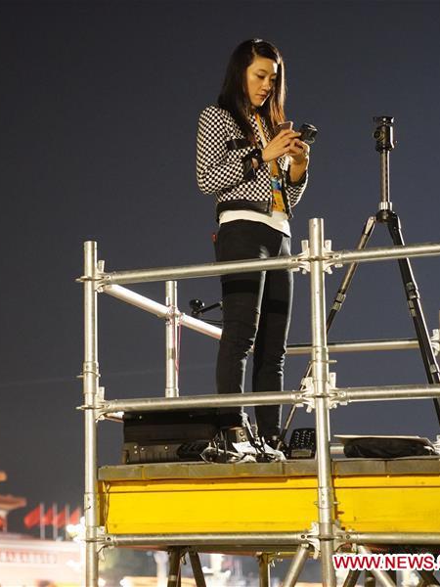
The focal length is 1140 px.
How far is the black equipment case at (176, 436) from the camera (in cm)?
323.8
